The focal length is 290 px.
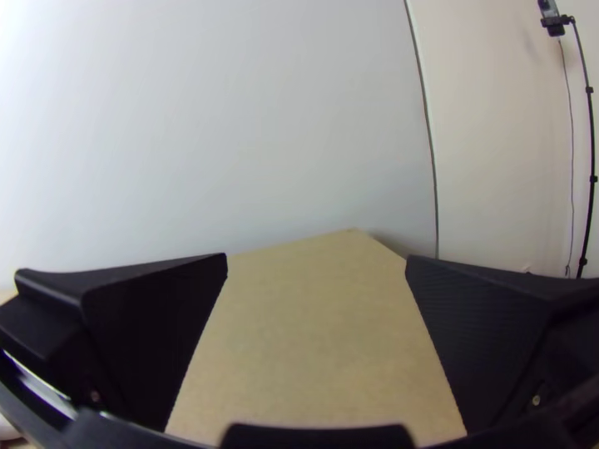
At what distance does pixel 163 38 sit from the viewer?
0.433 m

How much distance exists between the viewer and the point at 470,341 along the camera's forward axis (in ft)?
0.207

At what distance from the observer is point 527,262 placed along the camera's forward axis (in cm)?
89.9

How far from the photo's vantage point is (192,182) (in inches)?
21.19

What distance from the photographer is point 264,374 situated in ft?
0.817

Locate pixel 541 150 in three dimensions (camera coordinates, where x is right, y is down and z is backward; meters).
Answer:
(0.905, -0.249, -0.760)

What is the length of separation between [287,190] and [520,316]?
1.815 ft

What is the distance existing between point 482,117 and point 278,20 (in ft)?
2.005

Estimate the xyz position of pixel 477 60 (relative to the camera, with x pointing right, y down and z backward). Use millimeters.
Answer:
(505, -453, -592)

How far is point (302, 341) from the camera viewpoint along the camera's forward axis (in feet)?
0.951

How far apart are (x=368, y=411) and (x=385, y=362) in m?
0.057

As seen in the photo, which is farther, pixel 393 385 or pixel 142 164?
pixel 142 164

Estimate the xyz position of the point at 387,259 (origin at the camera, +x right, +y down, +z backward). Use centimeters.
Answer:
(13.5, 5.6, -42.8)

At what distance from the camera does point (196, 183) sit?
0.541 meters

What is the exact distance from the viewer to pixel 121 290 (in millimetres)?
55

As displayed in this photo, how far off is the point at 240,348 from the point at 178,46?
0.537m

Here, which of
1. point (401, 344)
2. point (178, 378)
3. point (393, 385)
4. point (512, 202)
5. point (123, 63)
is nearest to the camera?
point (178, 378)

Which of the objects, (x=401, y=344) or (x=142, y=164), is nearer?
(x=401, y=344)

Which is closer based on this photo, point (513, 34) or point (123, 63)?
point (123, 63)

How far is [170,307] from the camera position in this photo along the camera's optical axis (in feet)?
0.237

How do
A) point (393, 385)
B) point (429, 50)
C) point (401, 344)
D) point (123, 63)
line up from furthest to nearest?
point (429, 50) > point (123, 63) > point (401, 344) > point (393, 385)

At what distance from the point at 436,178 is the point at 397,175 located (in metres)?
0.123

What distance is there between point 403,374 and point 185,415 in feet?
0.642
